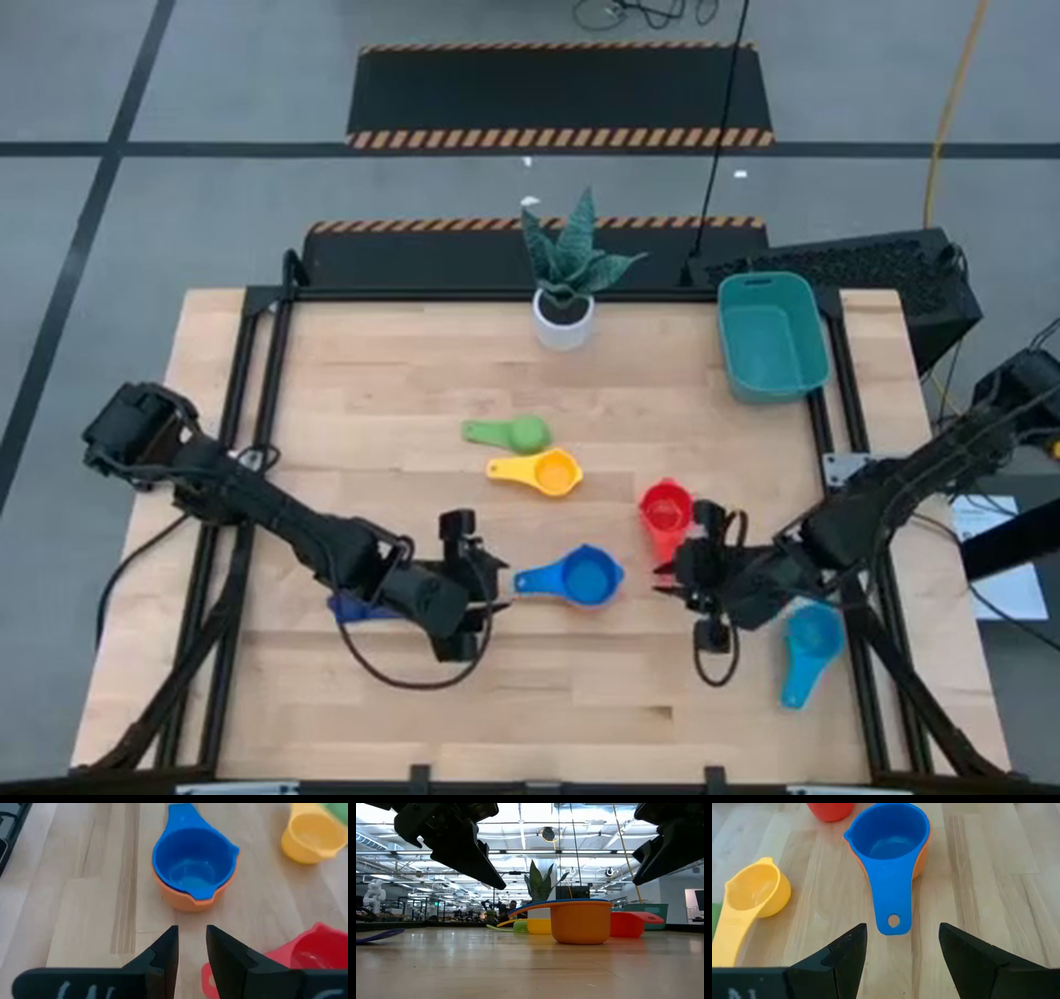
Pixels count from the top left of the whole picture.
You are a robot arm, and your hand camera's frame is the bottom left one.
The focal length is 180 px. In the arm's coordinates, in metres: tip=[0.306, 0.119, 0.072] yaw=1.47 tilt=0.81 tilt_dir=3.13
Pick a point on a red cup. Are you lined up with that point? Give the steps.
Red cup: pixel (304, 950)
Spot straight below the gripper: (192, 954)
Gap right in the image ≈ 0.110 m
Gap up in the image ≈ 0.002 m
Image right, in the arm's axes = (cos(yaw), sin(yaw)) = (cos(1.47), sin(1.47)) = (0.101, 0.995)
Image up, in the arm's axes = (-sin(yaw), cos(yaw)) = (-0.995, 0.101)
Move = gap right · image right + gap up · image up = 0.110 · (0.101, 0.995) + 0.002 · (-0.995, 0.101) = (0.009, 0.110) m
New position = tip + move = (0.306, 0.119) + (0.009, 0.110) = (0.315, 0.229) m
Distance to move = √(0.009² + 0.110²) = 0.110 m
Lined up (within 0.02 m)? 0.110 ≥ 0.02, so no
